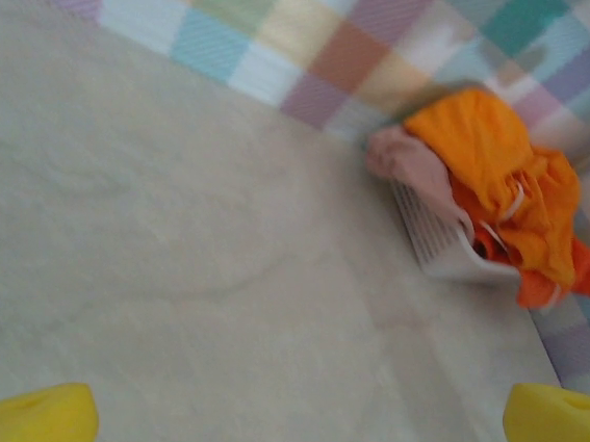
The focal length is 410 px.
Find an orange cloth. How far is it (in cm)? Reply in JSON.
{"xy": [472, 130], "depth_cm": 59.3}
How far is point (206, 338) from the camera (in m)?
0.375
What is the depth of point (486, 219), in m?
0.591
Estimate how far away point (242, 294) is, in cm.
42.4
